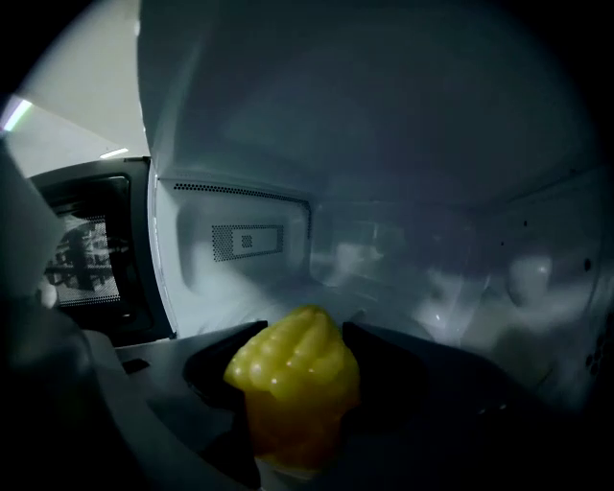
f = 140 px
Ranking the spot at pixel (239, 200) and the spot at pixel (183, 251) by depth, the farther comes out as the spot at pixel (239, 200).
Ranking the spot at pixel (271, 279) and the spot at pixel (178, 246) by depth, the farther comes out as the spot at pixel (271, 279).
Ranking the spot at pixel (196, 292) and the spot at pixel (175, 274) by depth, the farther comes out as the spot at pixel (196, 292).
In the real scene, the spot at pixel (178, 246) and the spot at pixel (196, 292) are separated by 2.6 in, point to point.
